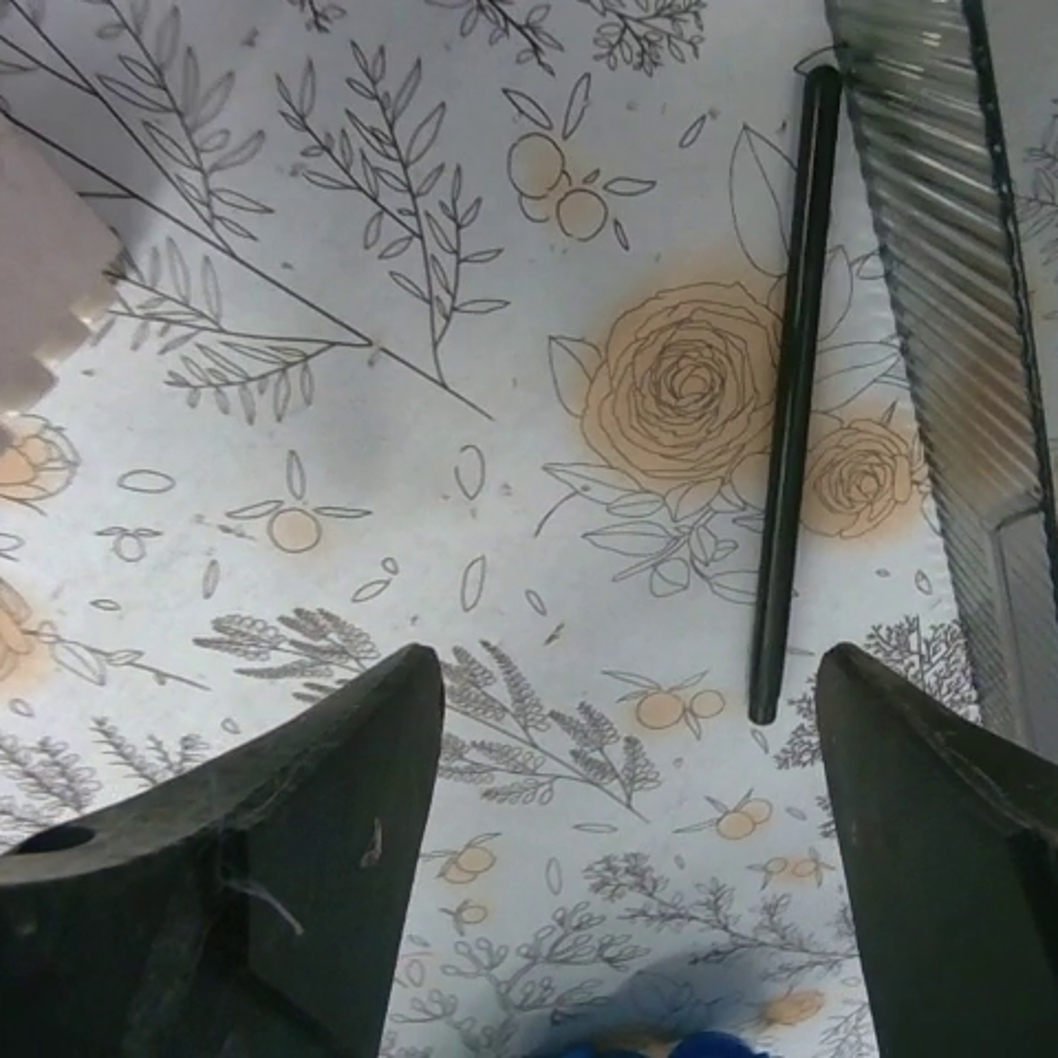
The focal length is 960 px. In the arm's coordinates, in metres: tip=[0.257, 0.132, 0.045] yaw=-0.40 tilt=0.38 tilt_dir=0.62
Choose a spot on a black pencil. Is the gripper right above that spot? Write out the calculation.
Black pencil: pixel (821, 82)
Going straight down, the gripper lands at: (584, 521)
Error right in the picture ≈ 0.038 m
Error up in the picture ≈ 0.077 m
Picture right, in the arm's axes = (cos(yaw), sin(yaw)) = (cos(-0.40), sin(-0.40)) = (0.921, -0.389)
Picture up, in the arm's axes = (-sin(yaw), cos(yaw)) = (0.389, 0.921)
Move = error right × picture right + error up × picture up = 0.038 × (0.921, -0.389) + 0.077 × (0.389, 0.921) = (0.065, 0.056) m
New position = tip + move = (0.257, 0.132) + (0.065, 0.056) = (0.322, 0.188) m
Length of the move = √(0.065² + 0.056²) = 0.086 m
Lined up (within 0.02 m)? 0.086 ≥ 0.02, so no
